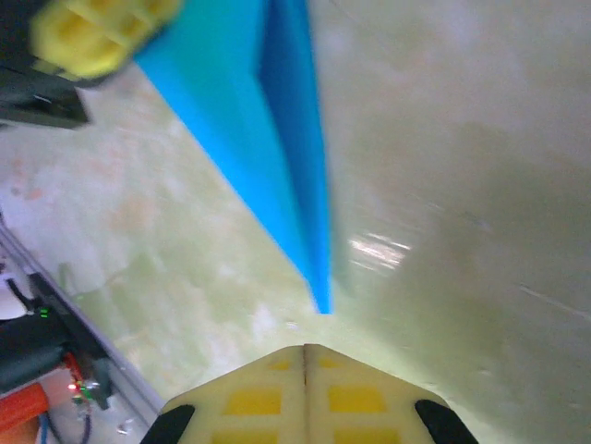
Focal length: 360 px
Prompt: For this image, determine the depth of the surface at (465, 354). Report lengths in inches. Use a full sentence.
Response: The surface at (465, 354) appears at a camera distance of 3.3 inches.

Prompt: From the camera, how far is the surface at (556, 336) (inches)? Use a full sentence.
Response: In camera coordinates, the surface at (556, 336) has a depth of 2.8 inches.

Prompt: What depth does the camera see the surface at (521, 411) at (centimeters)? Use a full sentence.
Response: The camera is separated from the surface at (521, 411) by 8.0 centimeters.

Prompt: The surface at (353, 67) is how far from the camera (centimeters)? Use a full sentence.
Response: The surface at (353, 67) appears at a camera distance of 8.6 centimeters.

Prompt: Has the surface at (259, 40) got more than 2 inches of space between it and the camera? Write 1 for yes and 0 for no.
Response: 1

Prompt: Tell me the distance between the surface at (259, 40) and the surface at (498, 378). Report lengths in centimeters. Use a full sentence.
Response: The surface at (259, 40) and the surface at (498, 378) are 10.5 centimeters apart.

